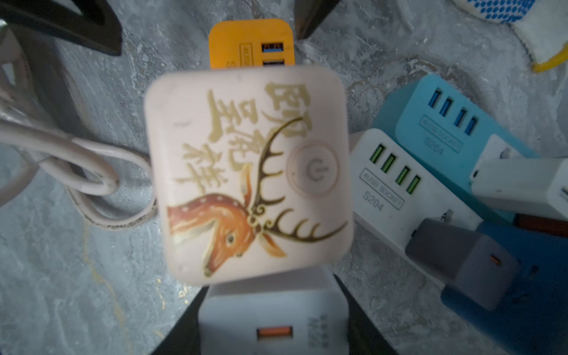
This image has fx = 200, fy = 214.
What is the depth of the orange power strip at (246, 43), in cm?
11.5
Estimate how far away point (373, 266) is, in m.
0.161
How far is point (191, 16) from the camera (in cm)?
13.6
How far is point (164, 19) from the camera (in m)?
0.133
